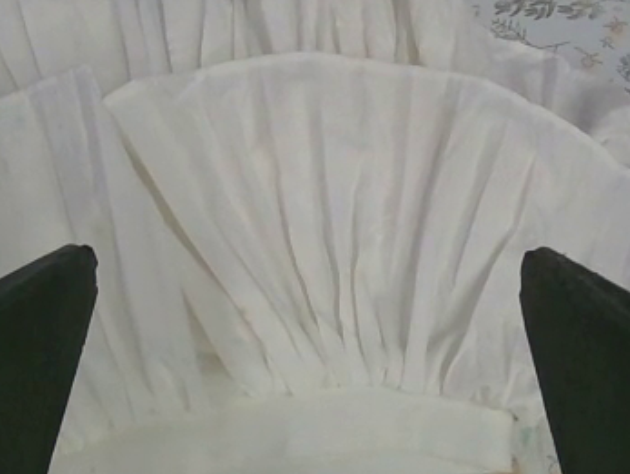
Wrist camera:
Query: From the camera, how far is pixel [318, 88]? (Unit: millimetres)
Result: 386
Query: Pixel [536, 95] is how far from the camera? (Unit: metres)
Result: 0.443
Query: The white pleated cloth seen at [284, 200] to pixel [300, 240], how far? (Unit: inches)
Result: 0.9
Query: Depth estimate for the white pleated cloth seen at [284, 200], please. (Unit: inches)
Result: 14.5
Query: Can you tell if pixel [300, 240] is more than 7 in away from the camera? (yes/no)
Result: Yes
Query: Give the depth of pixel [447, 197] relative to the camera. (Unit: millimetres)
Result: 385
